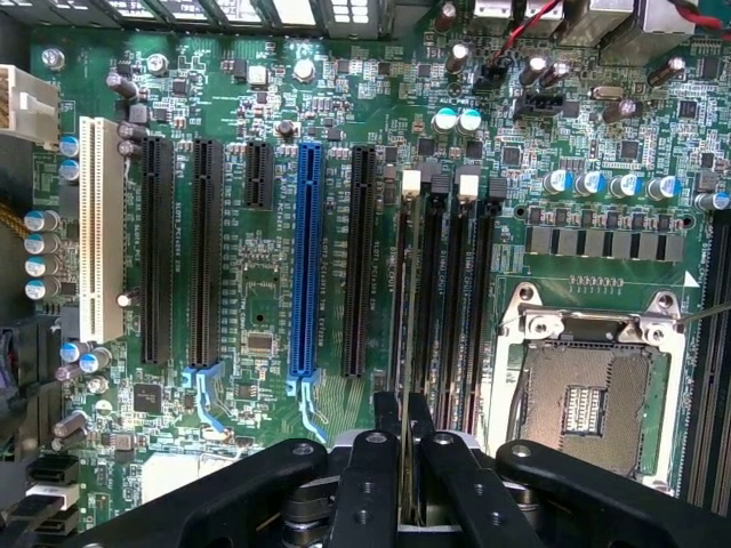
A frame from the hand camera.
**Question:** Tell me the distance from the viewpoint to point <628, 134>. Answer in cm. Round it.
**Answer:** around 17cm

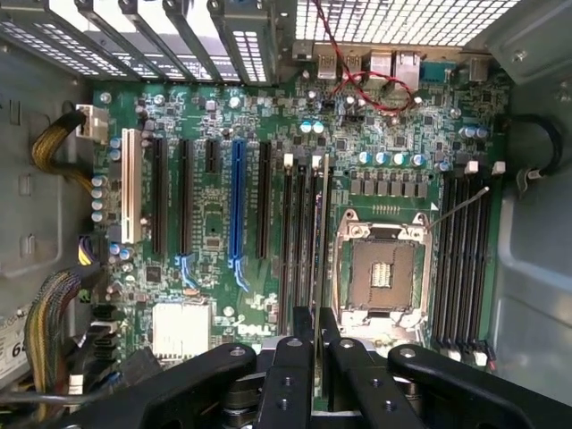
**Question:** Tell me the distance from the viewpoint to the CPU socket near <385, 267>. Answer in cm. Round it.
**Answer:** around 28cm

